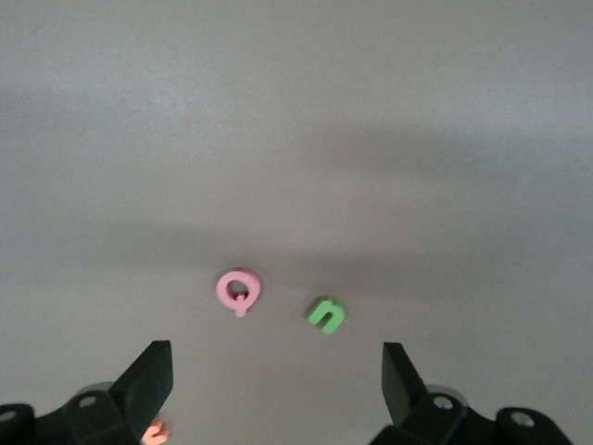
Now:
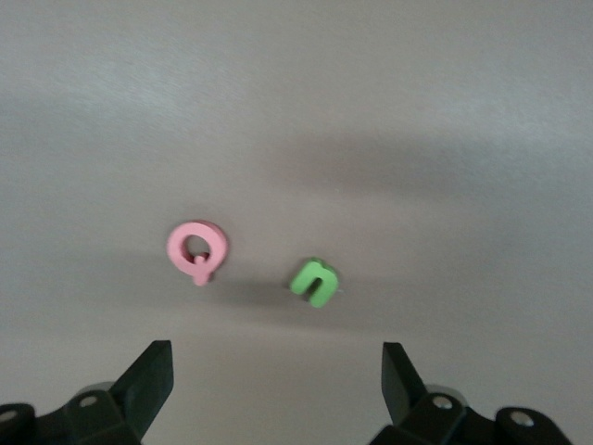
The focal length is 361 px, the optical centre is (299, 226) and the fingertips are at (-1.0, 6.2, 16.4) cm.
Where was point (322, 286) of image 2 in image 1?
[332, 318]
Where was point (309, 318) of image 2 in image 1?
[321, 342]
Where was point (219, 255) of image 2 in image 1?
[255, 293]
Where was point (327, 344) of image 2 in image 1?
[336, 361]
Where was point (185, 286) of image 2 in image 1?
[229, 317]
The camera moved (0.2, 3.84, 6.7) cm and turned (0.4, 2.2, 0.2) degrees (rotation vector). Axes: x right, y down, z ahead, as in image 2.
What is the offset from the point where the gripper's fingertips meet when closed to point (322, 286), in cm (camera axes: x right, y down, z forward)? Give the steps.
In image 1: (332, 318)
Lens distortion: small
Without the rotation = (332, 318) rotated by (-0.4, -2.2, -0.2) degrees = (318, 320)
Disparity in y = 320 − 286 = 34 px
Pixels from centre = 320 − 226 = 94 px
Depth = (focal length × move down − pixels from centre × move ahead) ÷ disparity = (361 × 3.84 − 94 × 6.7) ÷ 34 = (1386.24 − 629.8) ÷ 34 = 756.44 ÷ 34 = 22.2 cm
Right of the camera = (x − centre x) × depth ÷ focal length = (322 − 299) × 22.2 ÷ 361 = 1.4 cm
Down from the camera = (y − centre y) × depth ÷ focal length = (286 − 226) × 22.2 ÷ 361 = 3.7 cm
From the fingertips = (right, down, depth) − fingertips = (1.4, 3.7, 22.2) − (-1.0, 6.2, 16.4) = (2.4, -2.5, 5.8) cm
Between the fingers? no
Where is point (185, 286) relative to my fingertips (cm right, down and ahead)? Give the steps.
In image 1: (229, 317)
Lens distortion: small
Without the rotation = (229, 317) rotated by (-0.4, -2.2, -0.2) degrees = (215, 321)
Disparity in y = 321 − 286 = 35 px
Pixels from centre = 321 − 226 = 95 px
Depth = (focal length × move down − pixels from centre × move ahead) ÷ disparity = (361 × 3.84 − 95 × 6.7) ÷ 35 = (1386.24 − 636.5) ÷ 35 = 749.74 ÷ 35 = 21.4 cm
Right of the camera = (x − centre x) × depth ÷ focal length = (185 − 299) × 21.4 ÷ 361 = -6.8 cm
Down from the camera = (y − centre y) × depth ÷ focal length = (286 − 226) × 21.4 ÷ 361 = 3.6 cm
From the fingertips = (right, down, depth) − fingertips = (-6.8, 3.6, 21.4) − (-1.0, 6.2, 16.4) = (-5.8, -2.6, 5.0) cm
Between the fingers? no
